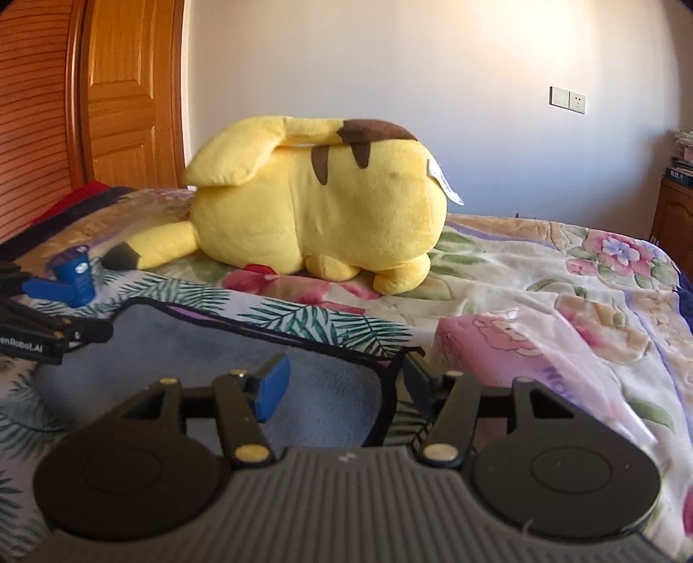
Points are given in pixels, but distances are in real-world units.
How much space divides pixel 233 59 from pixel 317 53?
1.518 ft

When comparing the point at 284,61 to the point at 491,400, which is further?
the point at 284,61

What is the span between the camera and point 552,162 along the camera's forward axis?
1.080 meters

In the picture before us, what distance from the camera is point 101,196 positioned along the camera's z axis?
64.4 cm

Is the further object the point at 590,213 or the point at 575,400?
the point at 590,213

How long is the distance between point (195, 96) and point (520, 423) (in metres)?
1.920

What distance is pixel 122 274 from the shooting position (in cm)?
38.4

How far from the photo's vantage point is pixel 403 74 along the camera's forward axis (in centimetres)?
111.3

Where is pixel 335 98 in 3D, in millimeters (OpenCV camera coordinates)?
(-53, -814, 1242)

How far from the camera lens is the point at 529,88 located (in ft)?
3.189

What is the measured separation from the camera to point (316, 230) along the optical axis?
40.6 centimetres

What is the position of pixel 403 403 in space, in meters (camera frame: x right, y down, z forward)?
(0.042, 0.089, 0.225)

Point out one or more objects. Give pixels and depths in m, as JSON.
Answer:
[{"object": "door", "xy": [126, 87], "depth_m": 1.028}, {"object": "wall", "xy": [433, 87], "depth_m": 1.103}]

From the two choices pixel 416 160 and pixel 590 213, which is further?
pixel 590 213

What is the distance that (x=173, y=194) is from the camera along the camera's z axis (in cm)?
75.5

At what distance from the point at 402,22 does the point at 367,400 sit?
1.421 metres

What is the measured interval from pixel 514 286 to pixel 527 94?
1074 mm

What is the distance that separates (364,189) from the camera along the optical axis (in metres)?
0.374
